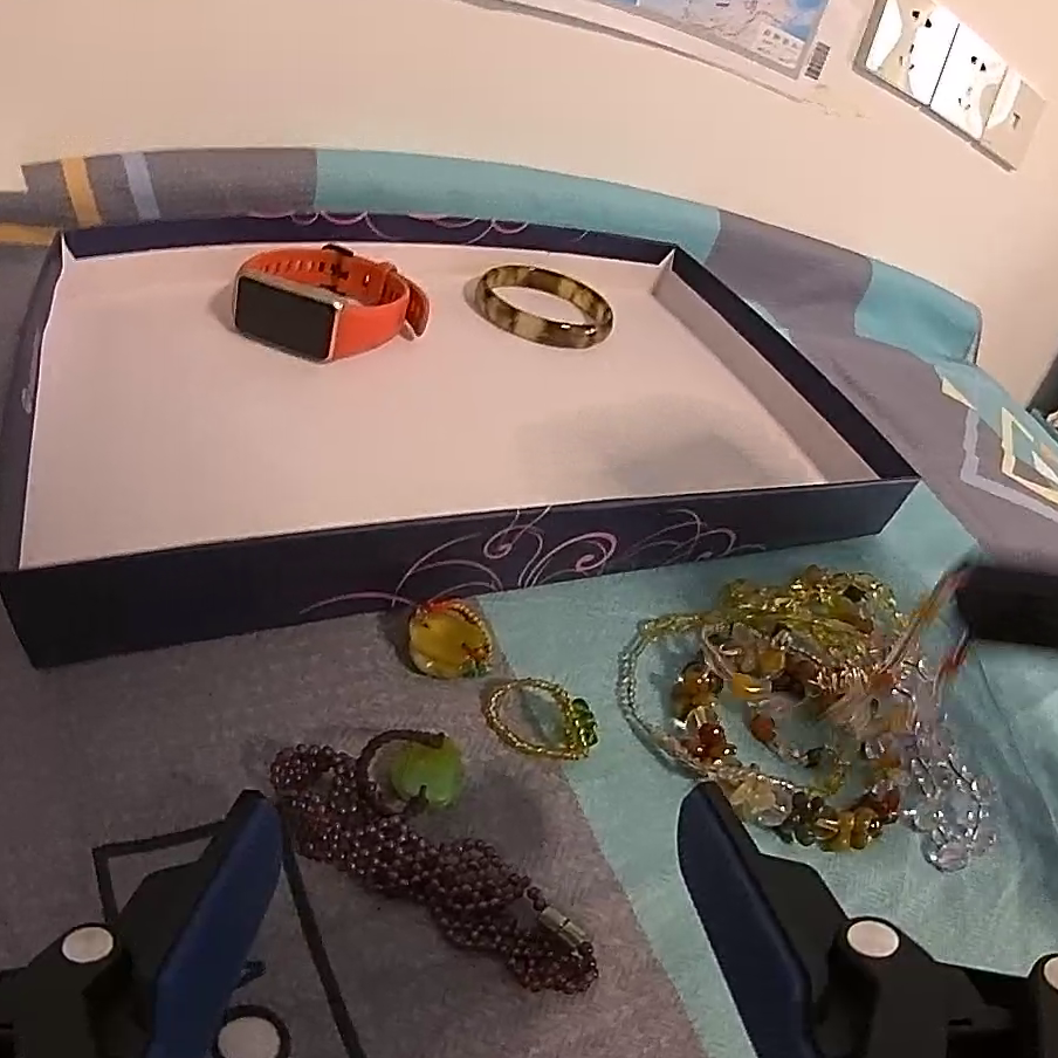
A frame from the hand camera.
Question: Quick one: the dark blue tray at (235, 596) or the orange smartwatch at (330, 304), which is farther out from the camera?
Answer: orange smartwatch

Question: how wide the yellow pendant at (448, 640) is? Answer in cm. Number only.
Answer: 2.1

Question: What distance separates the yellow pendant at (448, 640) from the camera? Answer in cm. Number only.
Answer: 16.5

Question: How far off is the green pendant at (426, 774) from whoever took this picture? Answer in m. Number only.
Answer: 0.145

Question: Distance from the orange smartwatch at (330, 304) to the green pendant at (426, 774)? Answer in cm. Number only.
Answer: 15.7

